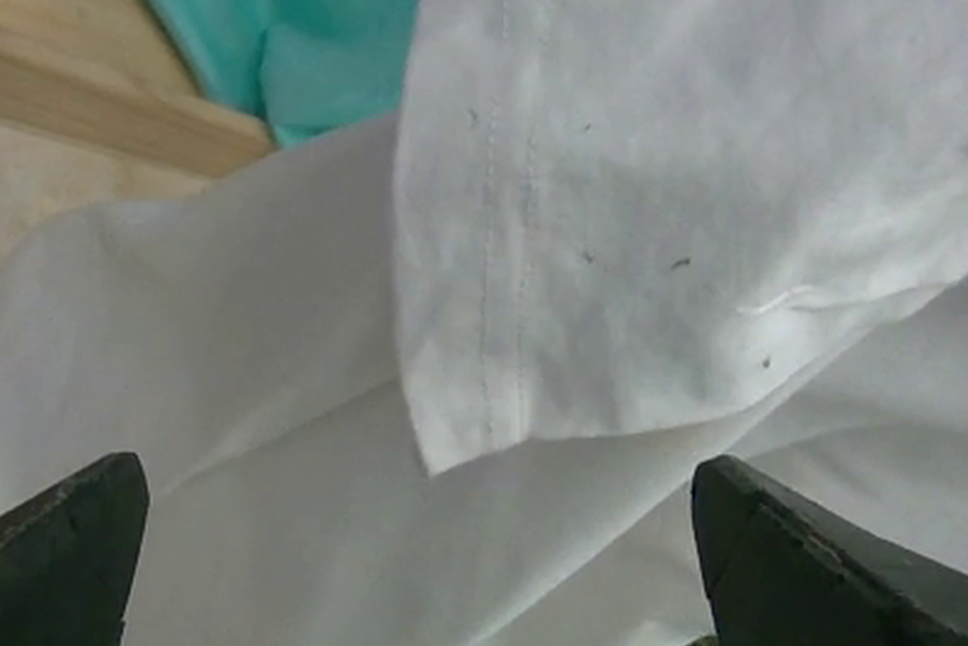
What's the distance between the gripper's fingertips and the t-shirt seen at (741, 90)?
about 8.4 cm
